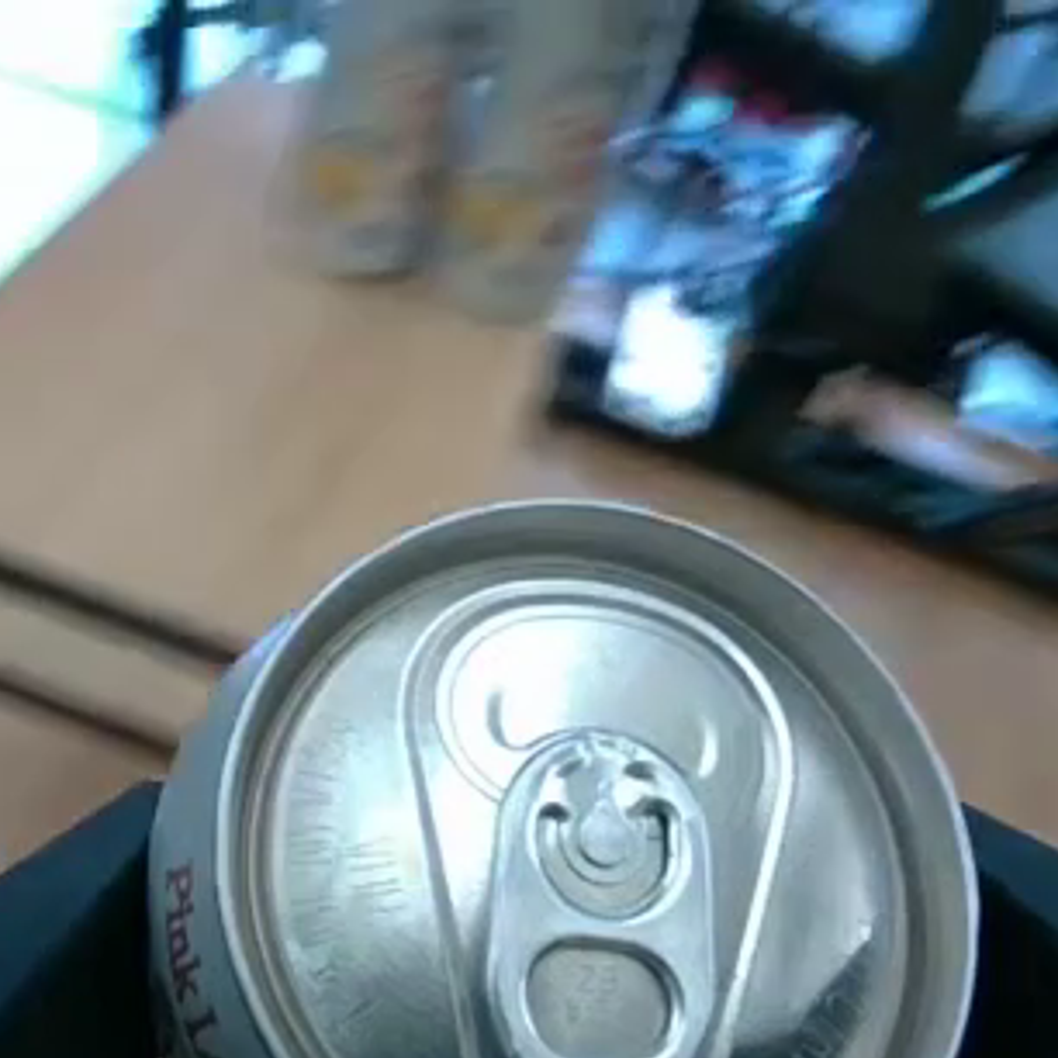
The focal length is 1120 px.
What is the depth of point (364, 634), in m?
0.086
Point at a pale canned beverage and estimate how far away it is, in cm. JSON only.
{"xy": [561, 862], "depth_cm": 8.0}
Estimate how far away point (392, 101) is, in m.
0.393
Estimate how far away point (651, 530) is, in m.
0.091
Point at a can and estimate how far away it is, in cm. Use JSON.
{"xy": [368, 153], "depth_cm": 40.7}
